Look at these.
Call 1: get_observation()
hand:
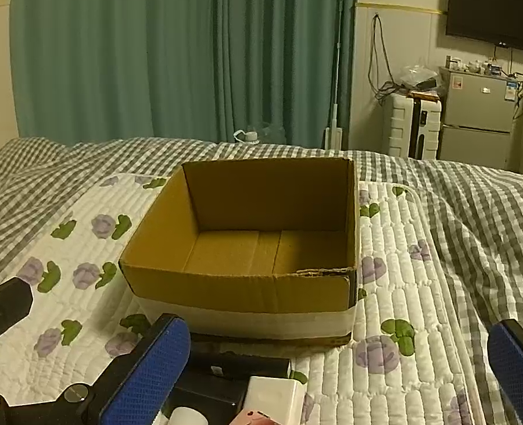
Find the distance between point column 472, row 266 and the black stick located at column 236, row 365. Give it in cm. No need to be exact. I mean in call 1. approx 28 cm
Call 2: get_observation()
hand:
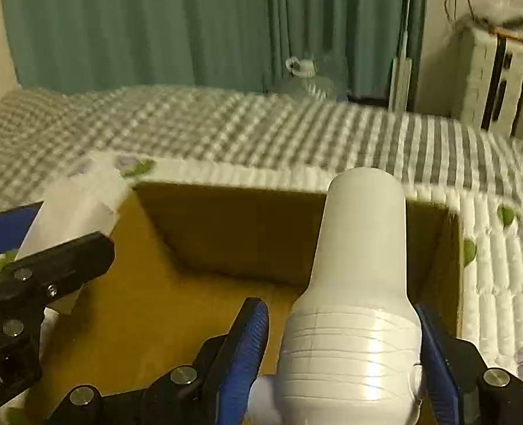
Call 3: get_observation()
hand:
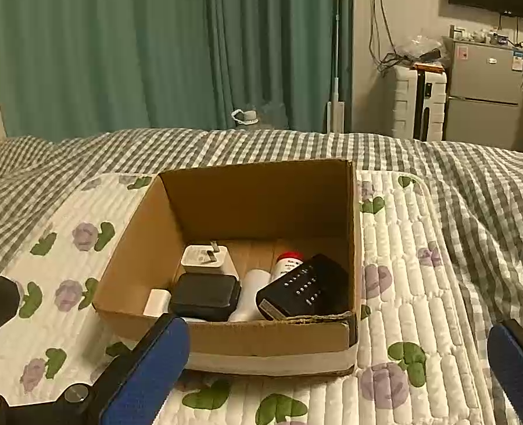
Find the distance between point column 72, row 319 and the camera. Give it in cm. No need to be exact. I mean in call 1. It's roughly 37 cm from the lens.
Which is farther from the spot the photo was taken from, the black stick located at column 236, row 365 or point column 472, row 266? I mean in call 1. I'd go with point column 472, row 266.
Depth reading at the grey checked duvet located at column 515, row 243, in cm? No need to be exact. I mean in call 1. Maybe 32 cm.
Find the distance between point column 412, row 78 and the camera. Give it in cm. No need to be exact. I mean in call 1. Estimated at 161 cm.
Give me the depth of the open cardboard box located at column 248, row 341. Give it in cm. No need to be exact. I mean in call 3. About 25 cm.
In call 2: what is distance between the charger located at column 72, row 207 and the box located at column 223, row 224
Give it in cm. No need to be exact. They're about 11 cm apart.
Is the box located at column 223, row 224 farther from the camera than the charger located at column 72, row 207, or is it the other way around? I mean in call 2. My answer is the box.
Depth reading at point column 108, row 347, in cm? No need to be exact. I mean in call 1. Looks like 34 cm.
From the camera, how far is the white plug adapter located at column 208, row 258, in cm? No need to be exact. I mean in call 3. The camera is 36 cm from the white plug adapter located at column 208, row 258.
